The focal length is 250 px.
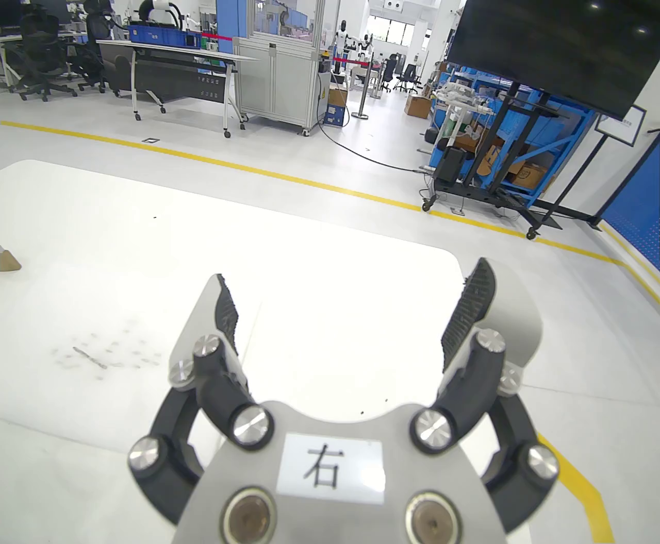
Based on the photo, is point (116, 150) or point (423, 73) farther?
point (423, 73)

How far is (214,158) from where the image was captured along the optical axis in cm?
219.9

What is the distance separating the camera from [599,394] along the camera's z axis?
1111mm

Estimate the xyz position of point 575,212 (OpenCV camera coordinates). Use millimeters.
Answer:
(2490, -495, 2525)

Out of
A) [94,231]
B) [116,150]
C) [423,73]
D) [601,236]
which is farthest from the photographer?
[423,73]

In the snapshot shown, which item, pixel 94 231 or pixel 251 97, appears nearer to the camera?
pixel 94 231

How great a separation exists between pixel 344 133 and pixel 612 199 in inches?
120.67

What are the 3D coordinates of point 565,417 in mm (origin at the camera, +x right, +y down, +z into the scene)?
(986, 693, 1010)

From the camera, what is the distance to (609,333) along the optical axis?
142.9cm

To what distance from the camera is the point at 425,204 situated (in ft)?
6.94

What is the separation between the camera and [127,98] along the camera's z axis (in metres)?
2.99

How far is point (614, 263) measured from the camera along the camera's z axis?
2.04 metres

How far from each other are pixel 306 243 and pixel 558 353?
1.54 m

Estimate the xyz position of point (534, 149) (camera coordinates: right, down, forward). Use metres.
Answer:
(1.737, -0.982, 2.145)

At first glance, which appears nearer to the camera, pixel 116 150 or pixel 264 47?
pixel 116 150

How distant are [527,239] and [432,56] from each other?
17.485 feet

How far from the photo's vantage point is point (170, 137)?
7.764 feet

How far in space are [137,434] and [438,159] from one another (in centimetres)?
333.4

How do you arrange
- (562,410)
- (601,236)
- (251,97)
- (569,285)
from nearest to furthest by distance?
(562,410), (569,285), (601,236), (251,97)

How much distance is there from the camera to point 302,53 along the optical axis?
253.6cm

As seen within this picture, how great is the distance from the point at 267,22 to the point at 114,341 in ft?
11.79

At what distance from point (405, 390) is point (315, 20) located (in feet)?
10.96

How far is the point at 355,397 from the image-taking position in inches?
11.03
